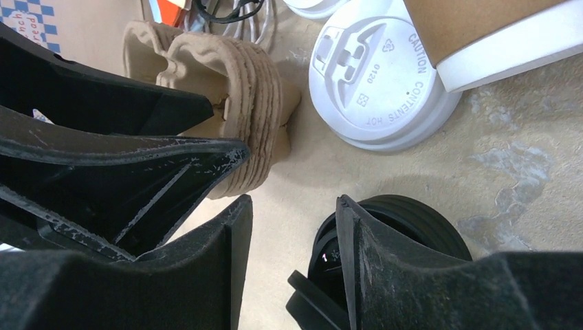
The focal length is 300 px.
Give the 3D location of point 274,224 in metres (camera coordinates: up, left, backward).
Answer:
(-0.049, 0.020, -0.268)

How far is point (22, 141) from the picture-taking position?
8.6 centimetres

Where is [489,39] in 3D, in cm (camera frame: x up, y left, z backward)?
(4.0, -5.9, -9.0)

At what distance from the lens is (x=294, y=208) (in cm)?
24.9

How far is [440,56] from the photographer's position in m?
0.108

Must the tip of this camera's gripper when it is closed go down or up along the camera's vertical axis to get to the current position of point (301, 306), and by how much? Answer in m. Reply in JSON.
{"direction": "down", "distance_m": 0.060}

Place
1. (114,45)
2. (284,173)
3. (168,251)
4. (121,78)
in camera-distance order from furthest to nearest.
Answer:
(114,45) → (284,173) → (121,78) → (168,251)

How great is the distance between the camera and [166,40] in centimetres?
23.4

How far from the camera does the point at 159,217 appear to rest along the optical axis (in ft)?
0.480

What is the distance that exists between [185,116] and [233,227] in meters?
0.118

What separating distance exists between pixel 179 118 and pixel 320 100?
0.090 m

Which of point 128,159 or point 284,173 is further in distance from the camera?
point 284,173

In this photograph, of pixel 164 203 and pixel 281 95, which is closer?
pixel 164 203

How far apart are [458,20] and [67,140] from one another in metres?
0.135

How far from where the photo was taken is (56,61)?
0.464ft

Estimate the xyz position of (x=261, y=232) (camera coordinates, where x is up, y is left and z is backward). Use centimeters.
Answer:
(-5.9, 3.4, -28.4)

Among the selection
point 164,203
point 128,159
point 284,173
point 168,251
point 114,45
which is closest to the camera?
point 168,251

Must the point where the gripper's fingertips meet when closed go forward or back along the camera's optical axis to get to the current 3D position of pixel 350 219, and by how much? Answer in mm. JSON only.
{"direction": "back", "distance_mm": 42}

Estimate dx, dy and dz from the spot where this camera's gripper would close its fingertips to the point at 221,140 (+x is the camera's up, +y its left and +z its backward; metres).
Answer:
(0.030, 0.037, -0.001)

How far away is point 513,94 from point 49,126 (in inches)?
7.44

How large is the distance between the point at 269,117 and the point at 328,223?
0.074 meters

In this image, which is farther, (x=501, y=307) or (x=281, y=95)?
(x=281, y=95)

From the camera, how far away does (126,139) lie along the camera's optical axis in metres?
0.120

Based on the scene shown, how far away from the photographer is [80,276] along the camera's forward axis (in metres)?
0.036

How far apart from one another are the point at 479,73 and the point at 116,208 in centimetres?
15.1

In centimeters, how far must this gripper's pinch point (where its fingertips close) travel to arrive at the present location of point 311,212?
8.9

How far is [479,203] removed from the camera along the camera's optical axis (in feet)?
0.498
